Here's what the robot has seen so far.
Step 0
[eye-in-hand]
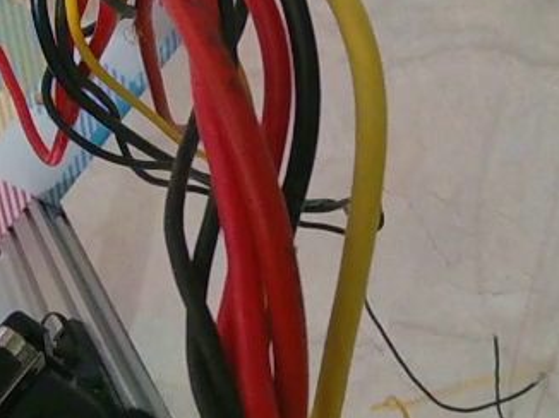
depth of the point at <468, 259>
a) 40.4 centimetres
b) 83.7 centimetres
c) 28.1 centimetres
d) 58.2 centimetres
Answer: a)
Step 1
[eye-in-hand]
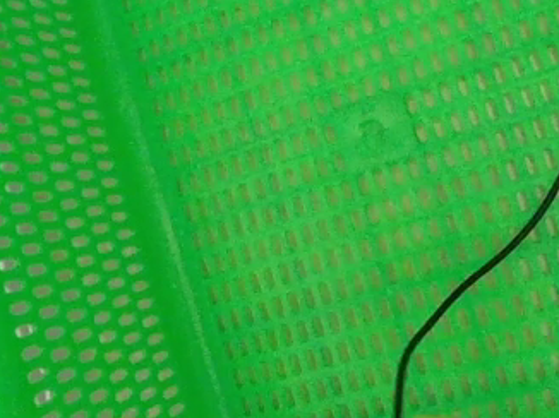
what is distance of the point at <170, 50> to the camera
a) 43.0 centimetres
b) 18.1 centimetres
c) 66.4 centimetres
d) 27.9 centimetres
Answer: d)
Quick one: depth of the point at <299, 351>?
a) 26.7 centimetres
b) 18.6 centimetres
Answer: a)
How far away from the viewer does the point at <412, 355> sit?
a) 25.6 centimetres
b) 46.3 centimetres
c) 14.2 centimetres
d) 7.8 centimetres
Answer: a)
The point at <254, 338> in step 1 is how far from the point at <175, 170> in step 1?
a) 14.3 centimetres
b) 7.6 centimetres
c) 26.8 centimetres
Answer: b)
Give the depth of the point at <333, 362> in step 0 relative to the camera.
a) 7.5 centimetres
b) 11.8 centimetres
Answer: a)
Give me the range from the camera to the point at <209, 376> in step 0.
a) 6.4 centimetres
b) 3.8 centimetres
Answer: a)
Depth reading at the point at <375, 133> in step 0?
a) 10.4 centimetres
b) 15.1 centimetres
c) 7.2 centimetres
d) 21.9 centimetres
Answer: c)
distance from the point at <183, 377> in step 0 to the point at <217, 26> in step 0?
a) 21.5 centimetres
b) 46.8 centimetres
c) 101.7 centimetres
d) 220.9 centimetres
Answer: b)
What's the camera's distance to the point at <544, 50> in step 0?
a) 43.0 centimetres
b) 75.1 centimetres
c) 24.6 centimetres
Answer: a)
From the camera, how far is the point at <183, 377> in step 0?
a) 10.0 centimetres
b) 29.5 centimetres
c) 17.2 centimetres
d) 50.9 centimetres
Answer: d)
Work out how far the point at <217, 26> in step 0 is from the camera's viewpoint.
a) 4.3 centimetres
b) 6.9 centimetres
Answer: b)
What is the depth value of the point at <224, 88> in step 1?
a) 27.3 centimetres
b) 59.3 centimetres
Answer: a)
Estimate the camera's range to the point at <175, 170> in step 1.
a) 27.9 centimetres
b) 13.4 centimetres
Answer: a)
